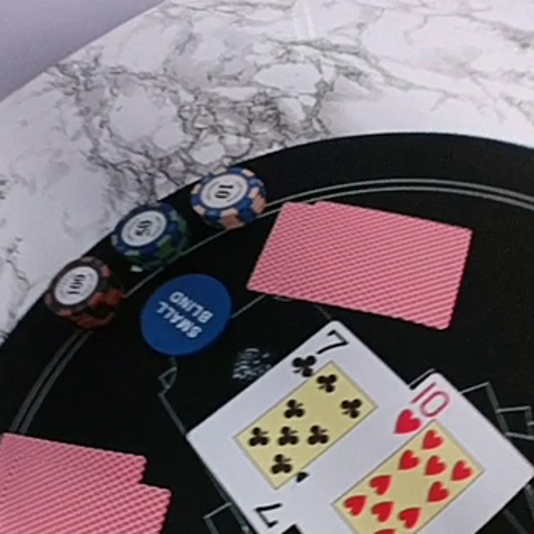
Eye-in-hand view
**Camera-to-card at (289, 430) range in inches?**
9.0

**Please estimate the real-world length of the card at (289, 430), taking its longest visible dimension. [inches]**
3.5

